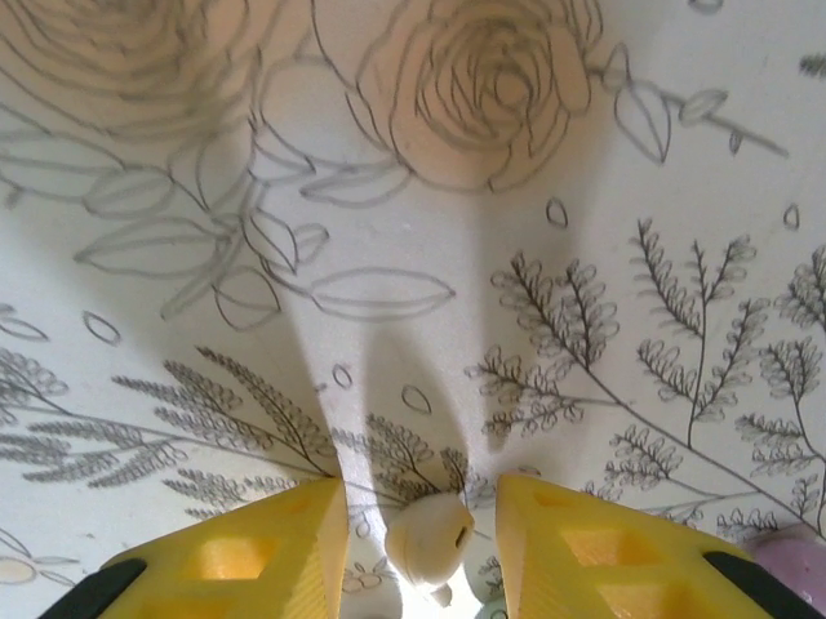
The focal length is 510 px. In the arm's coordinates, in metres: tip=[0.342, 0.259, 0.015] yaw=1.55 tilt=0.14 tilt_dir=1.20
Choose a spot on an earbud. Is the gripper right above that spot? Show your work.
Earbud: at (429, 535)
Where the gripper would land: (423, 500)
Offset right in the image ≈ 0.000 m
Offset up in the image ≈ -0.001 m
Image right, in the arm's axes = (cos(yaw), sin(yaw)) = (cos(1.55), sin(1.55)) = (0.021, 1.000)
Image up, in the arm's axes = (-sin(yaw), cos(yaw)) = (-1.000, 0.021)
Move = offset right × image right + offset up × image up = 0.000 × (0.021, 1.000) + (-0.001) × (-1.000, 0.021) = (0.001, 0.000) m
Target = tip + move = (0.342, 0.259) + (0.001, 0.000) = (0.343, 0.259) m
Length of the move = √(0.001² + 0.000²) = 0.001 m
Lined up (within 0.02 m)? 0.001 < 0.02, so yes
